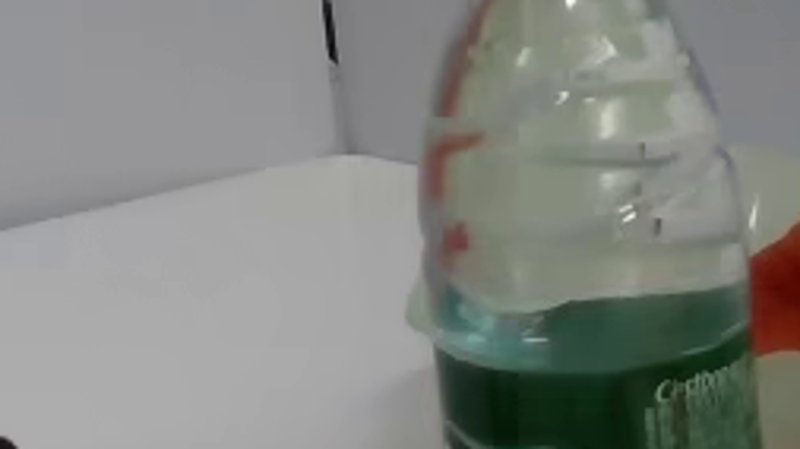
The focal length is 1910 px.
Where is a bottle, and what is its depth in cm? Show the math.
Position in the image: (577, 178)
Edge pixels: (424, 288), (745, 262)
Apparent span = √((745 - 424)² + (288 - 262)²) = 322 px
Actual span ≈ 5.8 cm
Distance from the camera = focal length × actual span / apparent span = 1910 × 5.8 / 322 = 34.4 cm
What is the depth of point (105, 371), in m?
0.63
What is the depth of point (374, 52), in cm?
92.1
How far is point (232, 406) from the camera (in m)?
0.59
